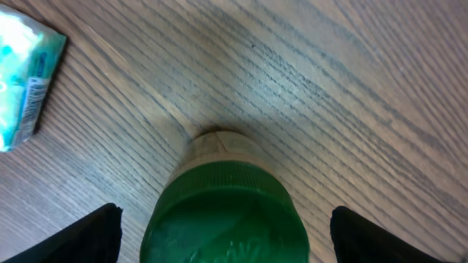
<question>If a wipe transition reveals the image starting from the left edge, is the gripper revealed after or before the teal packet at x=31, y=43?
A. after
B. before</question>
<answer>A</answer>
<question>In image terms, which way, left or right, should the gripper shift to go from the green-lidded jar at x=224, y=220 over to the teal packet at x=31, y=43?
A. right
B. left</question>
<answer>B</answer>
